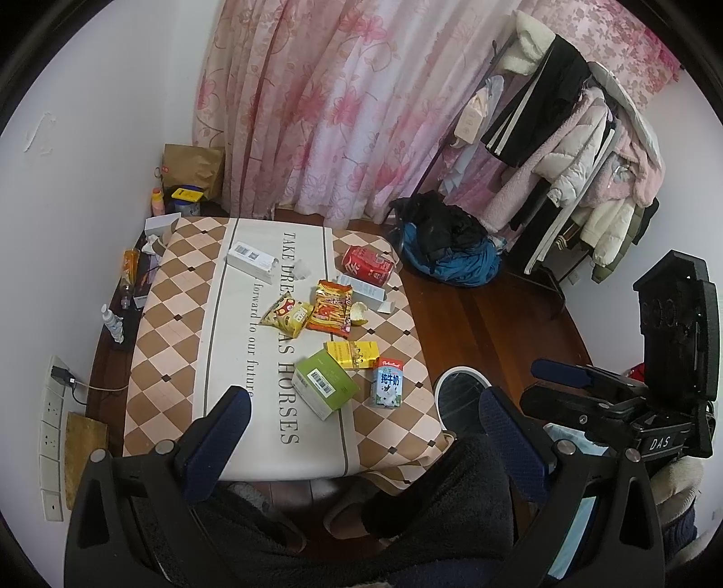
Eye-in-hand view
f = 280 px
the surface at column 423, row 194 depth estimate ... 138.5 cm
farther of the surface at column 274, row 184 and the surface at column 189, row 349 ... the surface at column 274, row 184
proximity winner the surface at column 560, row 223 vs the surface at column 198, row 312 ... the surface at column 198, row 312
the surface at column 189, row 339 camera range ... 41.4 cm
the surface at column 281, row 184 distance from viewpoint ... 117.3 cm
